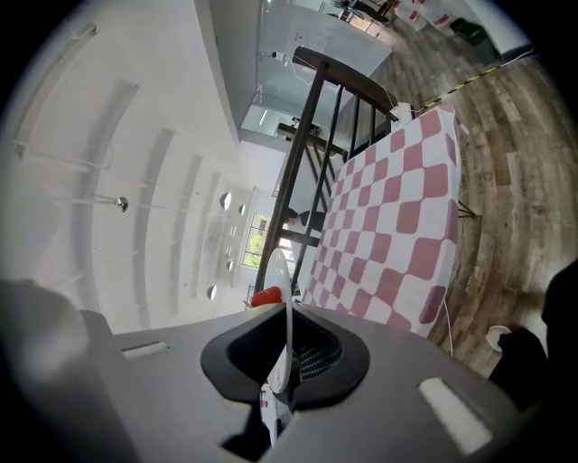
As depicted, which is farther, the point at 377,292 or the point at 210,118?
the point at 210,118

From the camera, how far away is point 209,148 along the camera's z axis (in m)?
2.899

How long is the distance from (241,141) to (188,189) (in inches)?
83.47

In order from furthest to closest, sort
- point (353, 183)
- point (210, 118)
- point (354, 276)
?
1. point (210, 118)
2. point (353, 183)
3. point (354, 276)

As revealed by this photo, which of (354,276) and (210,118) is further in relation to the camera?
(210,118)

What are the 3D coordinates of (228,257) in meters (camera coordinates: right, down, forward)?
(-2.741, 1.060, 5.830)

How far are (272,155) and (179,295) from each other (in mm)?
5388

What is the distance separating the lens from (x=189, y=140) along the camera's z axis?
2483mm

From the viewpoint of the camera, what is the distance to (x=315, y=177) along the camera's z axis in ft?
7.508

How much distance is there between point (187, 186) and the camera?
334.9 centimetres

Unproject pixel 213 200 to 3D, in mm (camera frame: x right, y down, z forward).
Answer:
(-2880, -1269, 4713)

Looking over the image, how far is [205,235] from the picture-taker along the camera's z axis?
461.8 cm

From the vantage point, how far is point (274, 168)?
4003mm

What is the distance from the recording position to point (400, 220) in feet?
0.977

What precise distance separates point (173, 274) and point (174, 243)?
1.016m

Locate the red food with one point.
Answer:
(265, 297)

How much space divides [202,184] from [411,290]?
16.712ft

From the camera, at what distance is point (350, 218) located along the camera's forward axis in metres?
0.519
